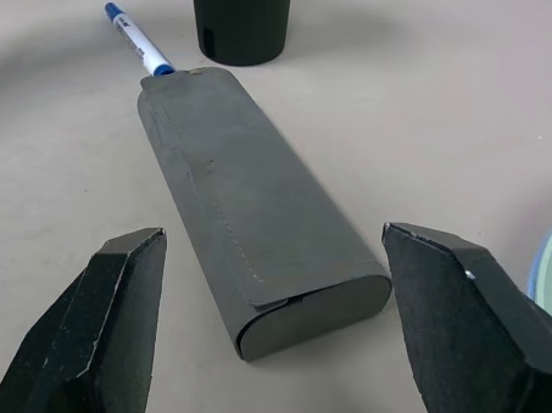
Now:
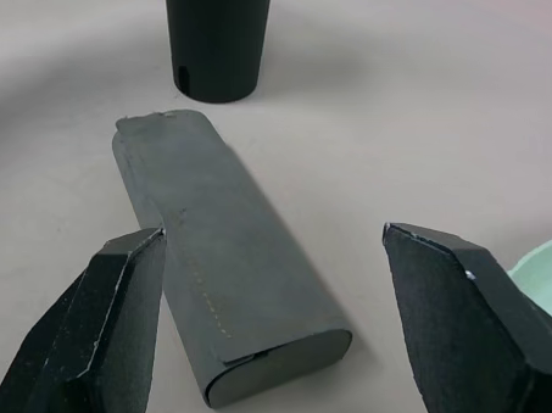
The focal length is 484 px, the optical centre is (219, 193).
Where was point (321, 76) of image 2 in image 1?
[351, 36]
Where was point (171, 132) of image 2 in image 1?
[196, 89]
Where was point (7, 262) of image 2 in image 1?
[34, 221]
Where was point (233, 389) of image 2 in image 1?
[266, 338]
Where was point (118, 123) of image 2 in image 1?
[143, 82]
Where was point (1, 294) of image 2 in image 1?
[28, 251]
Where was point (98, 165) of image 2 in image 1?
[123, 127]
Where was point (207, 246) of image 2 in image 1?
[236, 195]
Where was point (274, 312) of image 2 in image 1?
[308, 258]
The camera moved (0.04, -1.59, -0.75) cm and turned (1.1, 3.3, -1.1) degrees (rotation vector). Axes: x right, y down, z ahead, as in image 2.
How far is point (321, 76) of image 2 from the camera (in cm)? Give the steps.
Same point in image 1: (351, 36)
Lens distortion: small
Without the rotation = (351, 36) rotated by (-1.1, -3.3, 1.1) degrees = (324, 51)
Shift in y = 51 - 76 = -25 px
Pixels from centre = 51 - 193 = -142 px
Depth = (focal length * move down - pixels from centre * move ahead) / shift = (484 * (-1.59) - (-142) * (-0.75)) / (-25) = (-769.56 - 106.5) / (-25) = -876.06 / (-25) = 35.0 cm
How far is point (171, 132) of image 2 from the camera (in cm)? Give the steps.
Same point in image 1: (196, 89)
Lens distortion: small
Without the rotation = (196, 89) rotated by (-1.1, -3.3, 1.1) degrees = (170, 98)
Shift in y = 98 - 132 = -34 px
Pixels from centre = 98 - 193 = -95 px
Depth = (focal length * move down - pixels from centre * move ahead) / shift = (484 * (-1.59) - (-95) * (-0.75)) / (-34) = (-769.56 - 71.25) / (-34) = -840.81 / (-34) = 24.7 cm
